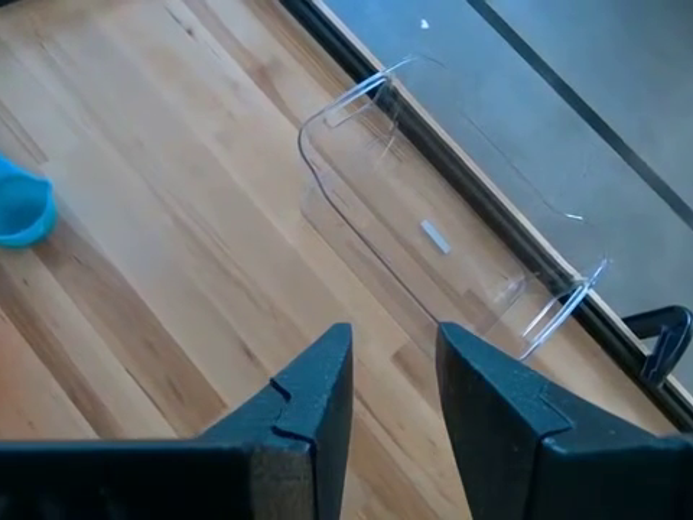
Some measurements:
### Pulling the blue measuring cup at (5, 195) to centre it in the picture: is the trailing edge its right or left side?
left

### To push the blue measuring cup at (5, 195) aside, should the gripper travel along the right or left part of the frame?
left

